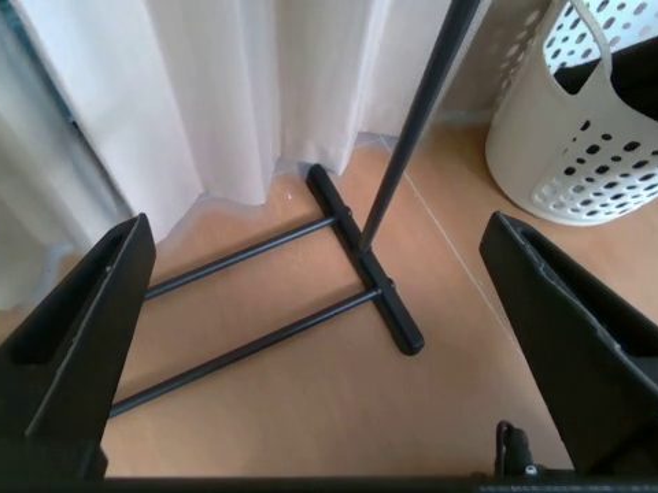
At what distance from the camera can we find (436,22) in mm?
719

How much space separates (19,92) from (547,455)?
2.936 ft

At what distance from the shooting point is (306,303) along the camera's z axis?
0.82m

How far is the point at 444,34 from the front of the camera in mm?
412

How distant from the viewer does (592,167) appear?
758 millimetres

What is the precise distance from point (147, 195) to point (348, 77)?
0.36 m

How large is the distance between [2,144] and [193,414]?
48.4 centimetres

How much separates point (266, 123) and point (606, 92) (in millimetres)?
477

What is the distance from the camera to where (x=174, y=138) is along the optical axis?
669 mm

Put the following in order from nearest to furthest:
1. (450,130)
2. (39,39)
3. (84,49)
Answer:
(39,39)
(84,49)
(450,130)

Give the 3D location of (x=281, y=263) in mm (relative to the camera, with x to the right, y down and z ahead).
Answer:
(-92, 32, 847)

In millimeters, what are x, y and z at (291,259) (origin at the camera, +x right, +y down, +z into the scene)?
(-75, 24, 854)

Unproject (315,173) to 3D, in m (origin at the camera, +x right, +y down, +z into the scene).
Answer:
(-0.029, -0.148, 0.906)

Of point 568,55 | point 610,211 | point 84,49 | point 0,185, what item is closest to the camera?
point 84,49

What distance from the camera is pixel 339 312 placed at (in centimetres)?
80.4

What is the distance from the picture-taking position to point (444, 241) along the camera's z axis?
2.986ft

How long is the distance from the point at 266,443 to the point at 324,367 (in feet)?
0.51

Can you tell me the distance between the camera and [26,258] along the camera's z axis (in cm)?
70.9

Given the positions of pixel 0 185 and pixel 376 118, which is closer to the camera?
pixel 0 185

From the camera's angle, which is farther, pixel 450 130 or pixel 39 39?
pixel 450 130

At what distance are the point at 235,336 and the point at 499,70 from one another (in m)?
0.73

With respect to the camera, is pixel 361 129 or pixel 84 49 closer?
pixel 84 49

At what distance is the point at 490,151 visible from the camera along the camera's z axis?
3.196ft
